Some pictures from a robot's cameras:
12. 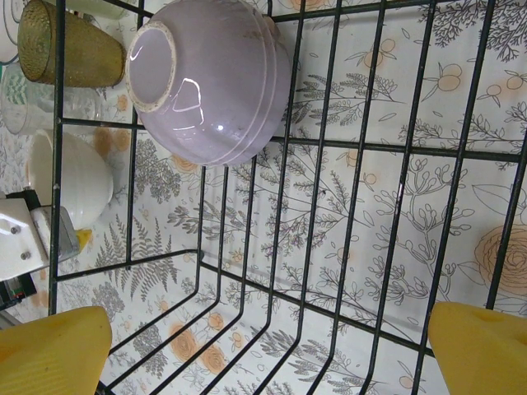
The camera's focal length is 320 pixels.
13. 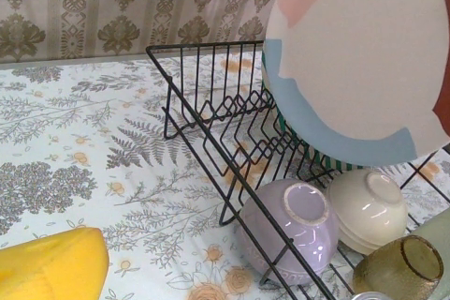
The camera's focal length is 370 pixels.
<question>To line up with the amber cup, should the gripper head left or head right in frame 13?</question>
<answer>Right.</answer>
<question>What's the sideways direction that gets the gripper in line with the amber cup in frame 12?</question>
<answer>Left.</answer>
